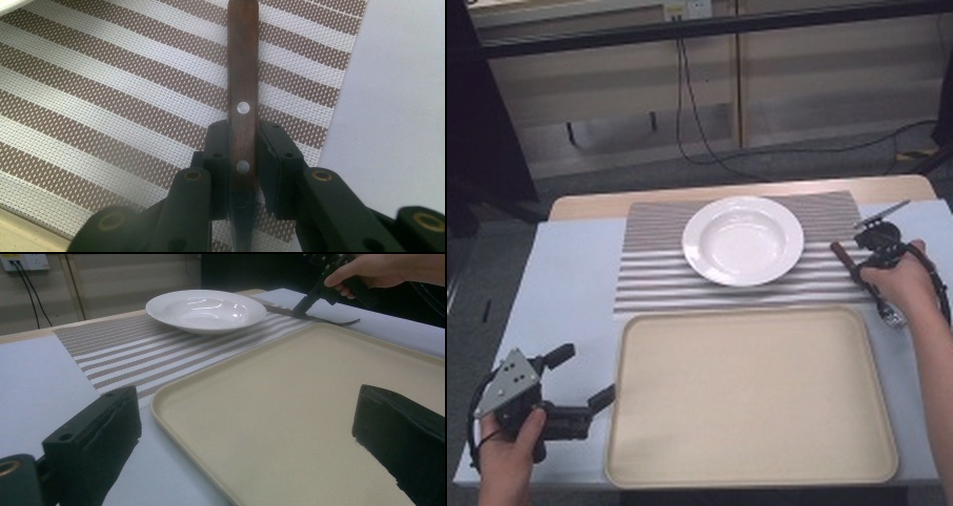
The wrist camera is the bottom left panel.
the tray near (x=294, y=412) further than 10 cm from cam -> Yep
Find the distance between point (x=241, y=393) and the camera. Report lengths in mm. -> 260 mm
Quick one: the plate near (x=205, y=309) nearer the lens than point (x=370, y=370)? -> Nope
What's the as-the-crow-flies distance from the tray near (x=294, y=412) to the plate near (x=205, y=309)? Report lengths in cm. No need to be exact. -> 31 cm
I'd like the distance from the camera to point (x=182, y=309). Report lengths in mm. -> 449 mm
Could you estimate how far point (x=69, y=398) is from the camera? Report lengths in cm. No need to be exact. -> 24 cm
